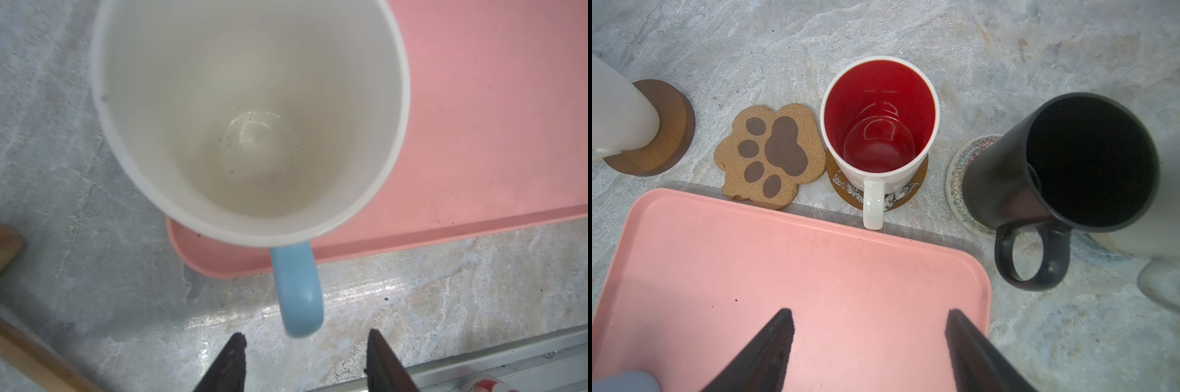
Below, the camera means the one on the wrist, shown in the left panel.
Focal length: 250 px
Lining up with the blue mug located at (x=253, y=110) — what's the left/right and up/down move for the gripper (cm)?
3.0 left, 6.6 up
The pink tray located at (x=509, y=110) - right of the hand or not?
yep
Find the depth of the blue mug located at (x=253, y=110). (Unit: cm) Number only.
14.8
